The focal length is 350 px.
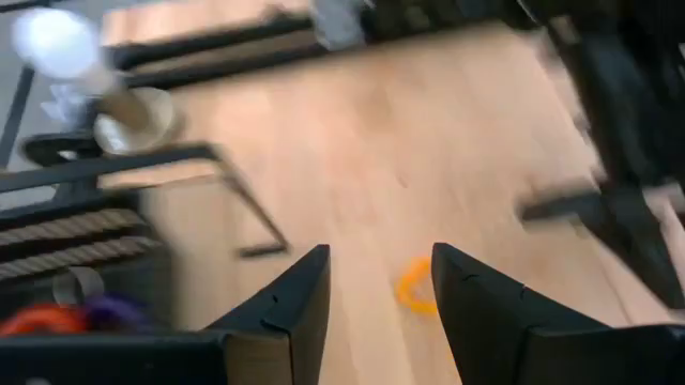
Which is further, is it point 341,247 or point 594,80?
point 341,247

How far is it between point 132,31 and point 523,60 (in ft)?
1.770

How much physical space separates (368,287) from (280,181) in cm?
14.7

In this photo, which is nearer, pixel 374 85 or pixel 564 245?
pixel 564 245

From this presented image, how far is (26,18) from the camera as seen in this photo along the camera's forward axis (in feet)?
0.951

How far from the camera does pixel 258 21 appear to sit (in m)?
0.472

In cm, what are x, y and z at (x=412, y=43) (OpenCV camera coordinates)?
(8.8, -20.0, 45.1)

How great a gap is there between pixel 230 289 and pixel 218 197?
102 mm

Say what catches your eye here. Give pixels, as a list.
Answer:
- ring [416, 288]

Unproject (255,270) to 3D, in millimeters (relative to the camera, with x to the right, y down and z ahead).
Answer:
(-87, 72, 337)

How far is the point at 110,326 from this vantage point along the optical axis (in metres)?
0.181

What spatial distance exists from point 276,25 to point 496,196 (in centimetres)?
35.3

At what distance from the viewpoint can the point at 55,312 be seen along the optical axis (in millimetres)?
181

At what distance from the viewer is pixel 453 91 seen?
412 mm

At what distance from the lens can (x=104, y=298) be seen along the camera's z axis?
0.186 meters

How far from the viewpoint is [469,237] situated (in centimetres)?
33.4

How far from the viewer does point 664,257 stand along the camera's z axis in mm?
219

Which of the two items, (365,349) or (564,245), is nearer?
(365,349)
